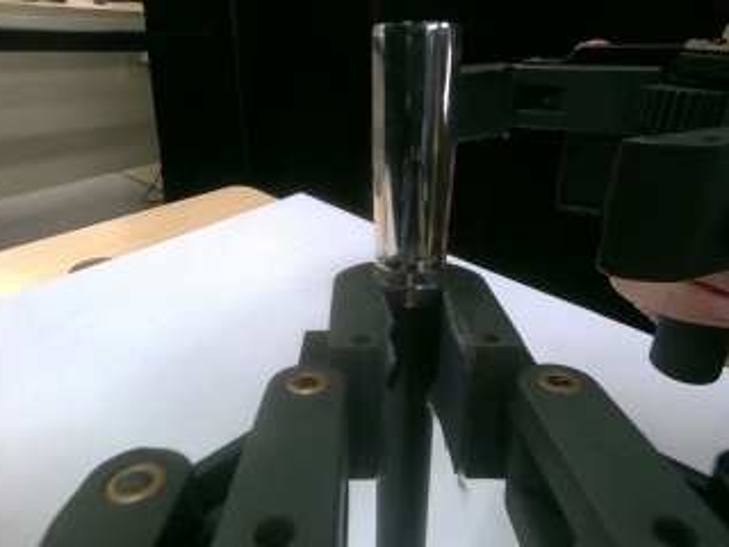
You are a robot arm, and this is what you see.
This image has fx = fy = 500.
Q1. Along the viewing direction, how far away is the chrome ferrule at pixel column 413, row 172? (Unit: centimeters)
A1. About 7.4 centimeters.

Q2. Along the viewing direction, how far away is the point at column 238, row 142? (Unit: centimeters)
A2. About 145.1 centimeters.

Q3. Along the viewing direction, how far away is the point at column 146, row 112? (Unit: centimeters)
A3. About 167.8 centimeters.

